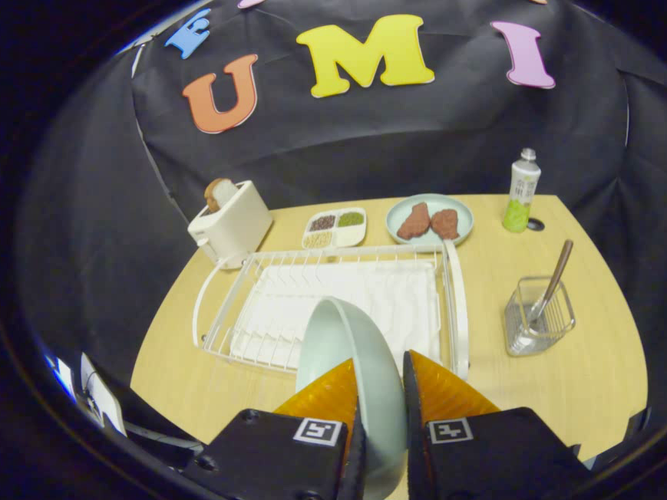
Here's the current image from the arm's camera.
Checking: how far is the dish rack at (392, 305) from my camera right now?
Close to 0.388 m.
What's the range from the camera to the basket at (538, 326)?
Approximately 0.238 m.
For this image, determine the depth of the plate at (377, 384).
That's 0.092 m.
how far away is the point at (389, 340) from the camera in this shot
Looks like 0.341 m.
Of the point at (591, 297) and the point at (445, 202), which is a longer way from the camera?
The more distant is the point at (445, 202).
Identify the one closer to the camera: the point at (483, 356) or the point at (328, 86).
That would be the point at (483, 356).
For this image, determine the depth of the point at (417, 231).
Somewhere near 0.513 m.
